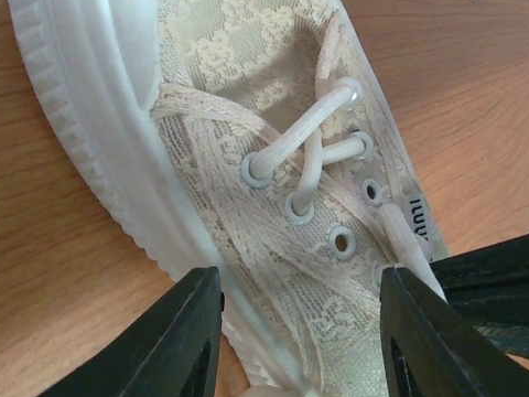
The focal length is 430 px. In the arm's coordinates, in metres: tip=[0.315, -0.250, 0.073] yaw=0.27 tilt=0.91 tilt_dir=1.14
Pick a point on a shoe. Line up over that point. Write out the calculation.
Shoe: at (267, 183)
Spot straight below the gripper: (280, 290)
Gap right in the image ≈ -0.004 m
Gap up in the image ≈ 0.025 m
Image right, in the arm's axes = (cos(yaw), sin(yaw)) = (cos(0.27), sin(0.27)) = (0.964, 0.267)
Image up, in the arm's axes = (-sin(yaw), cos(yaw)) = (-0.267, 0.964)
Move = gap right × image right + gap up × image up = -0.004 × (0.964, 0.267) + 0.025 × (-0.267, 0.964) = (-0.011, 0.023) m
Goal = tip + move = (0.315, -0.250) + (-0.011, 0.023) = (0.304, -0.227) m
Length of the move = √((-0.011)² + 0.023²) = 0.025 m
Lined up to begin with (within 0.02 m)? 0.025 ≥ 0.02, so no
